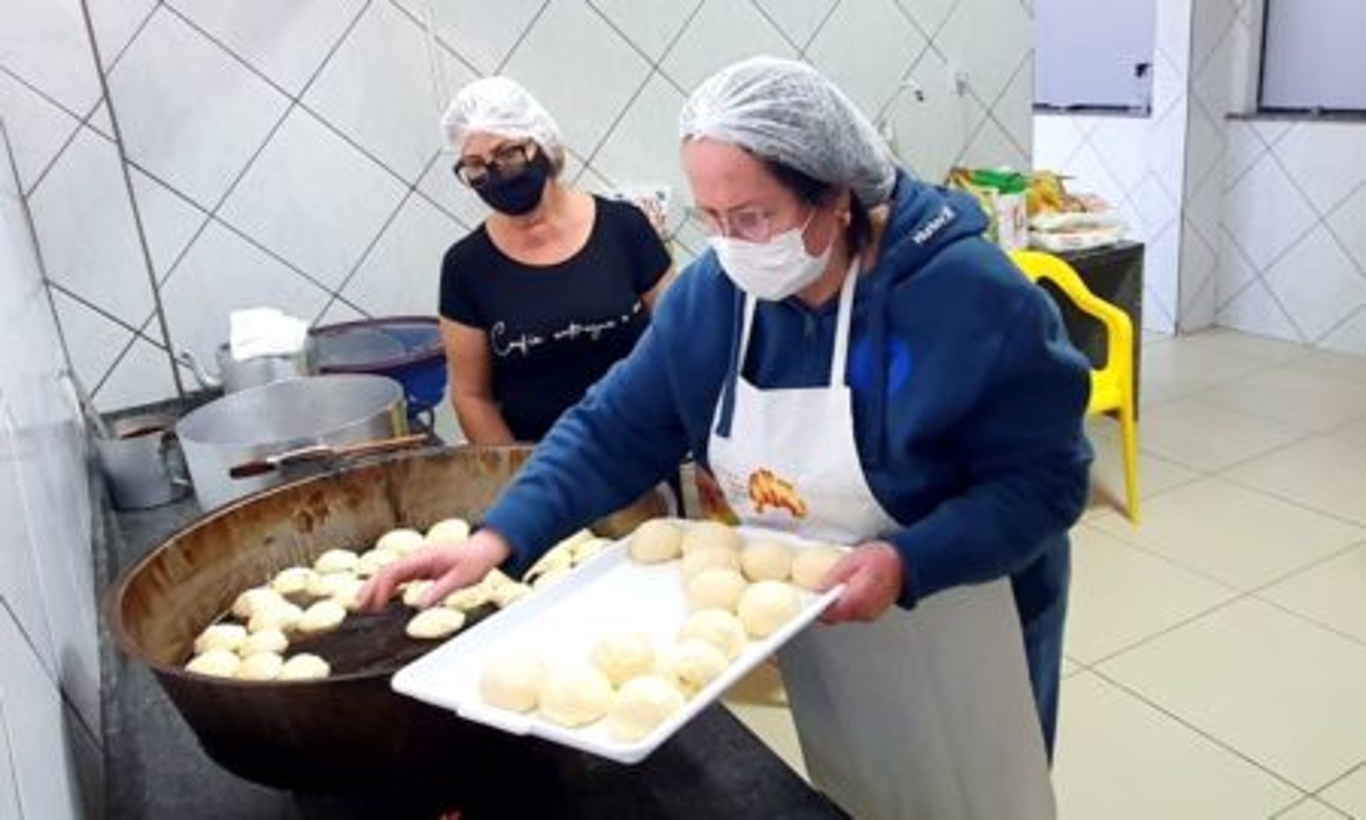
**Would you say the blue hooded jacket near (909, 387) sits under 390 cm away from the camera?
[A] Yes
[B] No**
A

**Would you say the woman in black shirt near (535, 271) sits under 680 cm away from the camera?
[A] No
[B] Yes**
B

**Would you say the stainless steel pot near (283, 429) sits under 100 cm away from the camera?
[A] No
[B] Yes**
A

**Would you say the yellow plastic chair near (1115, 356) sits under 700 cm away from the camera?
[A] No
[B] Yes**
B

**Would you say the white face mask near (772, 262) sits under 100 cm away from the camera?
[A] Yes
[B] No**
B

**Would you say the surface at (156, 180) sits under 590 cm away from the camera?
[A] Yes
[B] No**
A

